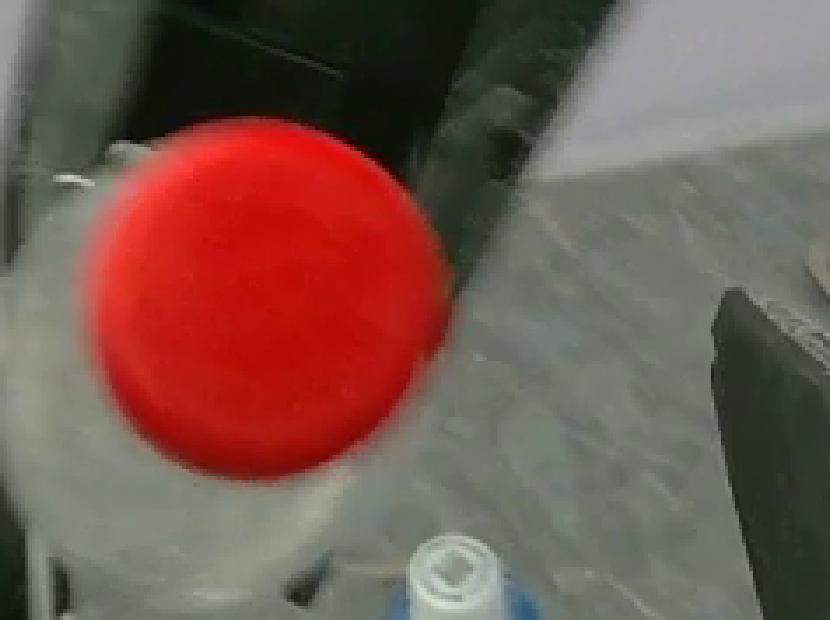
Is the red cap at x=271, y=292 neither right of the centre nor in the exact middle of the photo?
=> yes
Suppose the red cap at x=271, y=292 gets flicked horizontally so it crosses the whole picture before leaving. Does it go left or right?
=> right
